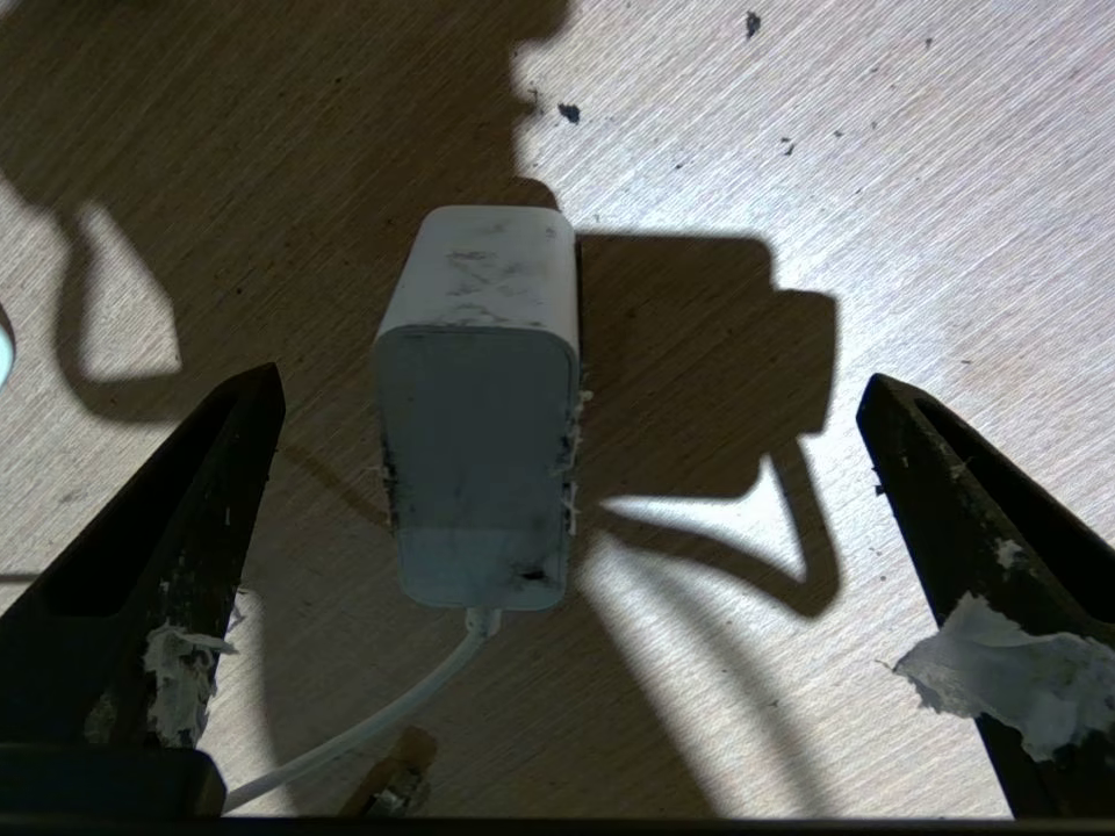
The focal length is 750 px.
Quick check: width of the white adapter located at x=480, y=329? Reply in plain English.
Answer:
Something like 28 millimeters.
Quick question, how long is the white adapter located at x=480, y=329? Reply in plain English.
Answer:
Maybe 69 millimeters.
The white adapter located at x=480, y=329 is how far from the camera? Reply in plain English.
Answer:
It's about 101 millimeters away.
